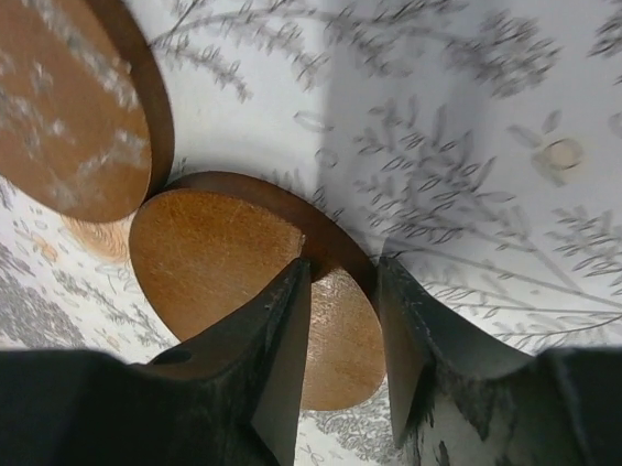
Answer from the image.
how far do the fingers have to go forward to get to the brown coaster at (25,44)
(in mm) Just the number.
49

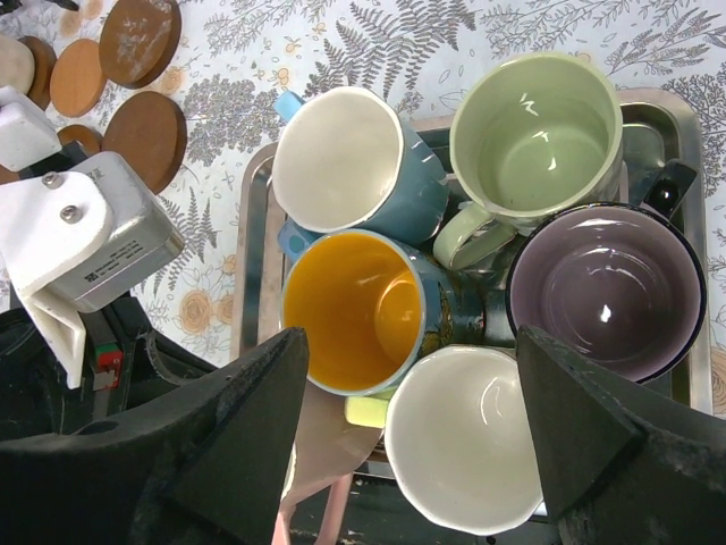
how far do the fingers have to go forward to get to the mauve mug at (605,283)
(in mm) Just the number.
110

